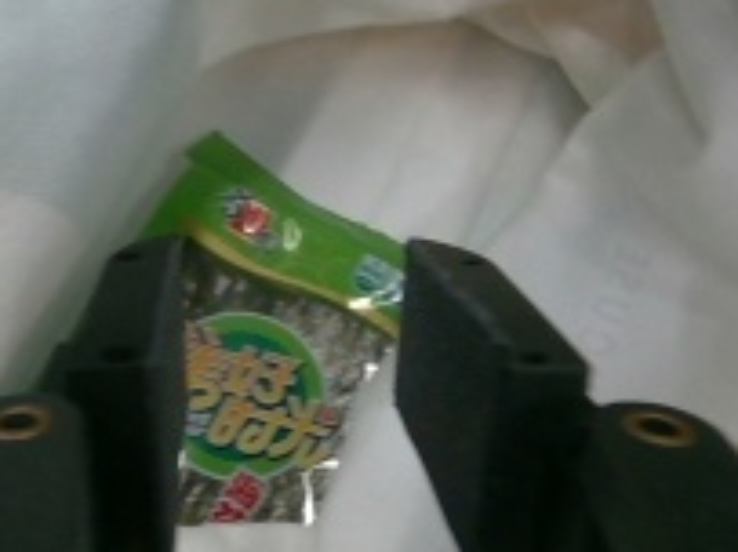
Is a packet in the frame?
yep

